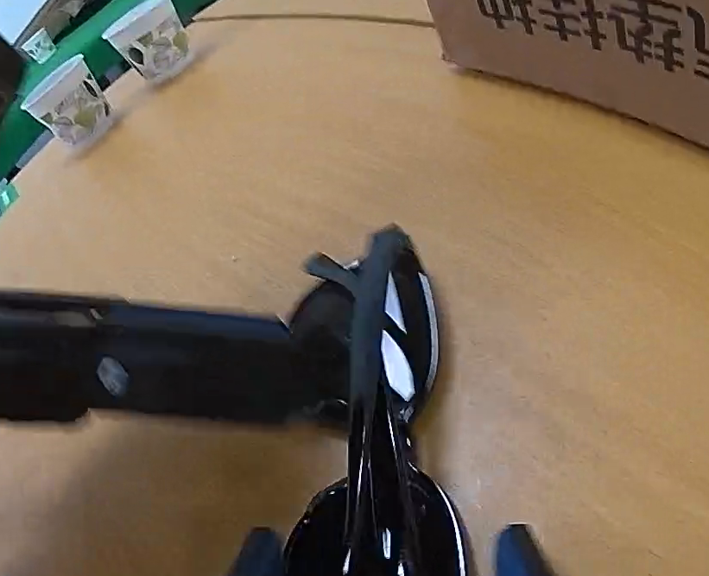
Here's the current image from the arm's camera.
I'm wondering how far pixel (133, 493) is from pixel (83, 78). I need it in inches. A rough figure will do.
15 in.
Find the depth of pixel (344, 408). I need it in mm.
144 mm.
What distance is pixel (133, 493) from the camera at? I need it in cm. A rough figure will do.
17 cm.
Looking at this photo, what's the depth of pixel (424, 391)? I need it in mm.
149 mm.
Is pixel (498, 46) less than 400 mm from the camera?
Yep.
